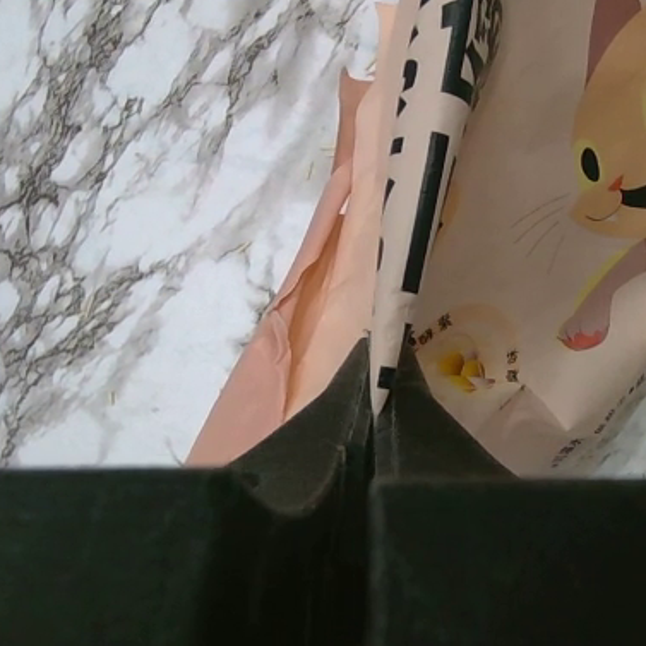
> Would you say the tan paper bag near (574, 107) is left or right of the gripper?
Right.
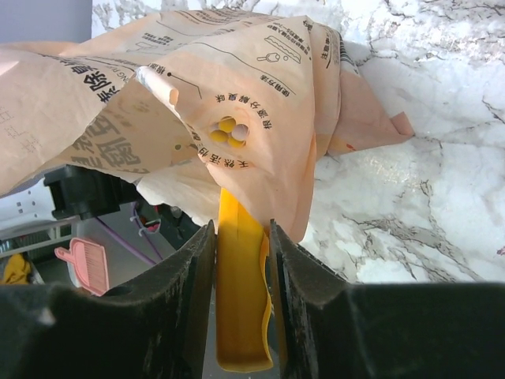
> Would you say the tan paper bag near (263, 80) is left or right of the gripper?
Right.
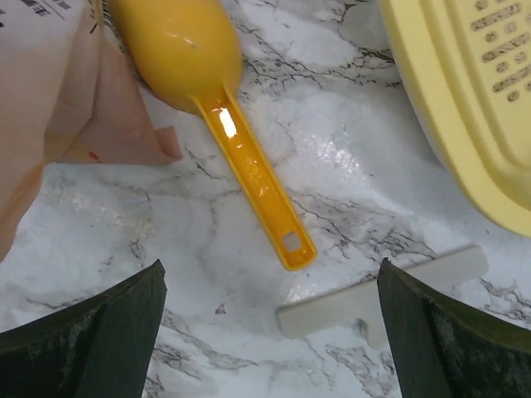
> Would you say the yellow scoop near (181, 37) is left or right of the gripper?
Left.
